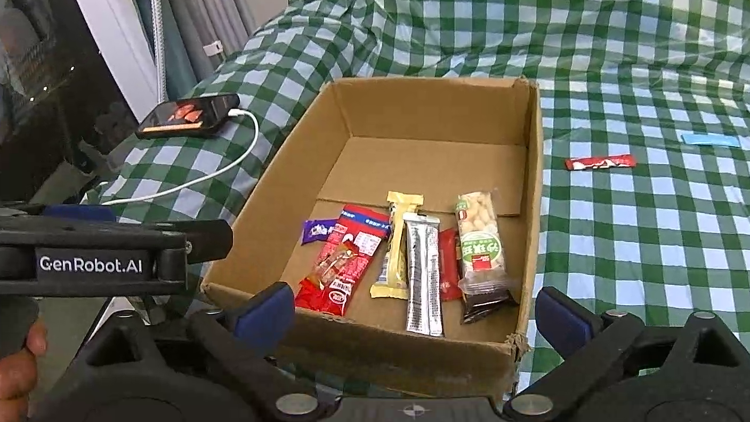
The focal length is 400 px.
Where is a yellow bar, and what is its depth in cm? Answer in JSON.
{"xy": [399, 248], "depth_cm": 40.4}
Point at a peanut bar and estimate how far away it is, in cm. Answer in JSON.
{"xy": [481, 248], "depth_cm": 37.1}
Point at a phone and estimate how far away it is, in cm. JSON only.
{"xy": [190, 116], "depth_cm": 46.0}
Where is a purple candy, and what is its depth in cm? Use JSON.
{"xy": [317, 231], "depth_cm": 45.8}
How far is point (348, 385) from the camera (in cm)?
37.0
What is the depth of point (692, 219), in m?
0.422
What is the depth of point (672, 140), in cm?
51.8
